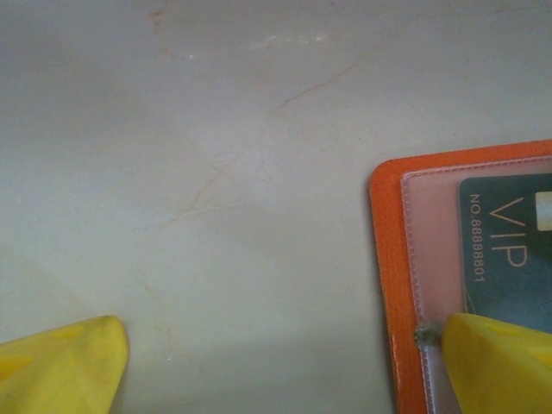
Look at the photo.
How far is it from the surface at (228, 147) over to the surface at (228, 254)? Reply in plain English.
Straight-line distance, the surface at (228, 147) to the surface at (228, 254): 1.2 inches.
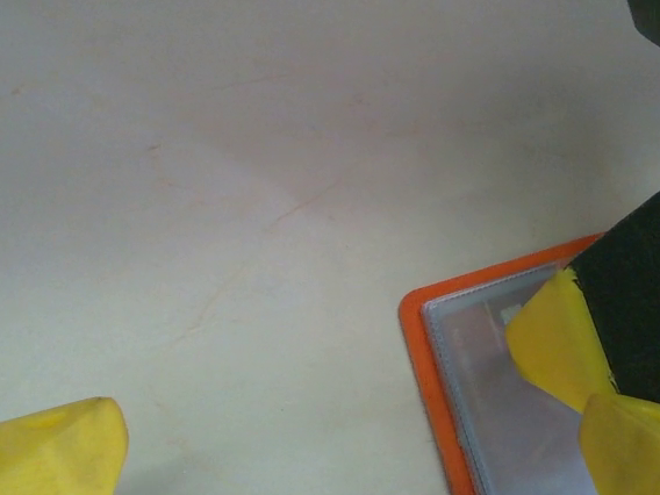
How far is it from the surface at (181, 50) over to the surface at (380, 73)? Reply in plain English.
Straight-line distance, the surface at (181, 50) to the surface at (380, 73): 2.7 inches.
